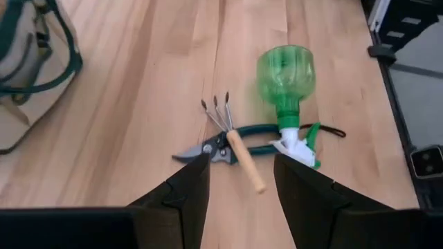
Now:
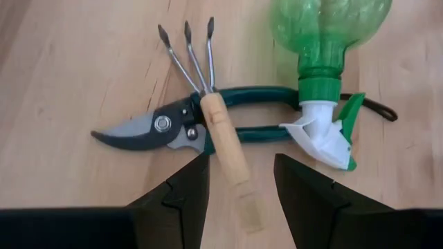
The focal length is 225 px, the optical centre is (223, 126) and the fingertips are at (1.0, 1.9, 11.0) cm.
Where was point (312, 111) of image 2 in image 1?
[285, 134]
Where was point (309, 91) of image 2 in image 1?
[282, 124]
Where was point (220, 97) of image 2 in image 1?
[236, 132]
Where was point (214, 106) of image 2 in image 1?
[234, 136]
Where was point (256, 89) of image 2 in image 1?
[256, 126]
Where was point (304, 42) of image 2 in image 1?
[278, 98]
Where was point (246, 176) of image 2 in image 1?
[256, 173]
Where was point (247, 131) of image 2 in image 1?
[254, 148]
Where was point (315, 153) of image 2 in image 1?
[291, 157]
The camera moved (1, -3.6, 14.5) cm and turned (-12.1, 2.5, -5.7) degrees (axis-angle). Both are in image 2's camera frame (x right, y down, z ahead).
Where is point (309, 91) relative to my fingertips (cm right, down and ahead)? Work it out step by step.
In image 1: (282, 124)
Lens distortion: small
Without the rotation = (282, 124) rotated by (12.1, -2.5, 5.7) degrees = (275, 82)
Parallax in x = 275 - 309 = -34 px
Pixels from centre = 275 - 223 = 52 px
Depth = (focal length · move right - pixels from centre · move ahead) / parallax = (225 · 1 - 52 · 14.5) / (-34) = (225 - 754) / (-34) = -529 / (-34) = 15.6 cm
Right of the camera = (x - centre x) · depth / focal length = (309 - 223) · 15.6 / 225 = 6.0 cm
Down from the camera = (y - centre y) · depth / focal length = (91 - 126) · 15.6 / 225 = -2.4 cm
From the fingertips = (right, down, depth) - fingertips = (6.0, -2.4, 15.6) - (1.0, 1.9, 11.0) = (5.0, -4.3, 4.6) cm
Between the fingers? no
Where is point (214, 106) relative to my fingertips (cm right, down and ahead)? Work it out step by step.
In image 1: (234, 136)
Lens distortion: small
Without the rotation = (234, 136) rotated by (12.1, -2.5, 5.7) degrees = (226, 89)
Parallax in y = 89 - 106 = -17 px
Pixels from centre = 89 - 126 = -37 px
Depth = (focal length · move down - pixels from centre · move ahead) / parallax = (225 · (-3.6) - (-37) · 14.5) / (-17) = (-810 - (-536.5)) / (-17) = -273.5 / (-17) = 16.1 cm
Right of the camera = (x - centre x) · depth / focal length = (214 - 223) · 16.1 / 225 = -0.6 cm
Down from the camera = (y - centre y) · depth / focal length = (106 - 126) · 16.1 / 225 = -1.4 cm
From the fingertips = (right, down, depth) - fingertips = (-0.6, -1.4, 16.1) - (1.0, 1.9, 11.0) = (-1.6, -3.3, 5.1) cm
Between the fingers? no
